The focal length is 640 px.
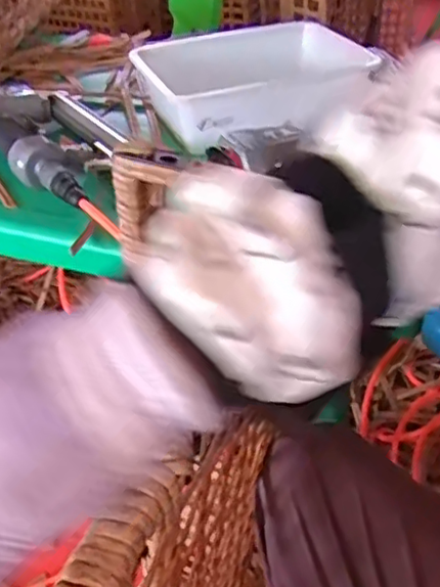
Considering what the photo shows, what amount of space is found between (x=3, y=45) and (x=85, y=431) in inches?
40.43

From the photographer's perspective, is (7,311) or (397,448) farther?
(7,311)

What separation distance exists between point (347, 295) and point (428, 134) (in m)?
0.05

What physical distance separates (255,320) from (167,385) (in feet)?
0.10

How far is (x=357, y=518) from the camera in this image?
17.85 inches

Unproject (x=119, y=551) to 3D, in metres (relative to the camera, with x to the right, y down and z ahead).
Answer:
(-0.034, 0.087, 0.214)

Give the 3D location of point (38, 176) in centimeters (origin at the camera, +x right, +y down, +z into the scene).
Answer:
(-19.1, -12.3, 68.3)

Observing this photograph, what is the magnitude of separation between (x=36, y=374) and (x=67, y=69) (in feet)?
3.15

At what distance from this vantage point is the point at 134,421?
16.6 cm

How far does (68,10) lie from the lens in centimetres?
206.1

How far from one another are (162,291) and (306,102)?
2.207ft

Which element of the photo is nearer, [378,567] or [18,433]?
[18,433]

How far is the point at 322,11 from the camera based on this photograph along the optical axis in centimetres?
158.6

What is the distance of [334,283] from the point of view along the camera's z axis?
183 millimetres

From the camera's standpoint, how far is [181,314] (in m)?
0.17

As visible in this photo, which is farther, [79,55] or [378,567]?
[79,55]

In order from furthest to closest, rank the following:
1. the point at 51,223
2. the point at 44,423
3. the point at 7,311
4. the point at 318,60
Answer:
the point at 7,311 → the point at 318,60 → the point at 51,223 → the point at 44,423

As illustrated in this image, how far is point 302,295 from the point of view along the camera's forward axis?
0.572 ft

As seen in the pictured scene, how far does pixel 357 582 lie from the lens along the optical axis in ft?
1.44

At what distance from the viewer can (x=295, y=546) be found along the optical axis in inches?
18.56

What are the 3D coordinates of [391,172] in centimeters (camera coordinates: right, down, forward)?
(5.1, -3.6, 18.8)

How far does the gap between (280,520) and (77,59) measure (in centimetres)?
83.8

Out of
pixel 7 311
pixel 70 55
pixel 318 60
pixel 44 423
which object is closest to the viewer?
pixel 44 423
